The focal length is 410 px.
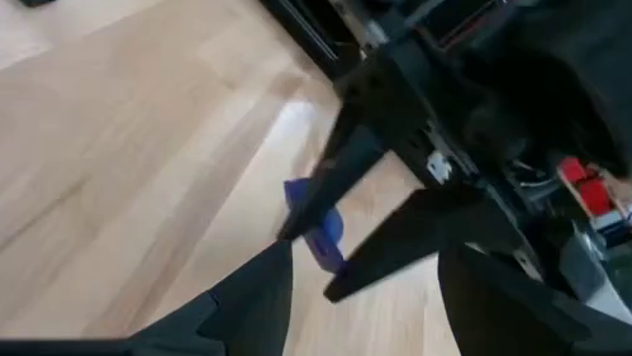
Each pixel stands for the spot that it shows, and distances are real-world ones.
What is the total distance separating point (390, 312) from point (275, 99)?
225 millimetres

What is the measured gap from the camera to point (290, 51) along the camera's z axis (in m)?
0.478

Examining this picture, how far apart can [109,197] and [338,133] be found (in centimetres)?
13.9

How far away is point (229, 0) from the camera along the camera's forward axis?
43.5 cm

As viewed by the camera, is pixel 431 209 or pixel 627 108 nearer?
pixel 627 108

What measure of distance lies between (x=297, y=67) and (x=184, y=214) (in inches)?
10.48

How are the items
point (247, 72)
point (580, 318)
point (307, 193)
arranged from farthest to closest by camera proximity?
point (247, 72)
point (307, 193)
point (580, 318)

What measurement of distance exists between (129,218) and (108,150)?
0.145ft

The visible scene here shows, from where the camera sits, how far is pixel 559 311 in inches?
2.60

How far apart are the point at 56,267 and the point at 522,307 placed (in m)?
0.196

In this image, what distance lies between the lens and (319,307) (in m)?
0.298

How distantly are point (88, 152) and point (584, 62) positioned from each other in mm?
233

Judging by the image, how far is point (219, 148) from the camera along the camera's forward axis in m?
0.308

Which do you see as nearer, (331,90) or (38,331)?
(38,331)

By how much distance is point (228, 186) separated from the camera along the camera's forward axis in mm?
294

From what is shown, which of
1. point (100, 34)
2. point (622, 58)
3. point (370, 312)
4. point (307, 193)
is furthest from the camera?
point (370, 312)

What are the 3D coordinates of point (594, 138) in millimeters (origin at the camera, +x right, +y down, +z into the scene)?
(85, -12, 123)

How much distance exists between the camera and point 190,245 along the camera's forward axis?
246 mm

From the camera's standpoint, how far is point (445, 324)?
41.8 cm

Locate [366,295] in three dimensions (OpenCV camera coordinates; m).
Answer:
(0.043, 0.100, 0.346)

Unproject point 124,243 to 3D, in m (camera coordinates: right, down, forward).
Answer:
(-0.101, 0.035, 0.217)

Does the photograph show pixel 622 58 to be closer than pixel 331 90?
Yes

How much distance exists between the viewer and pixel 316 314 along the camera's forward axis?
0.955 feet
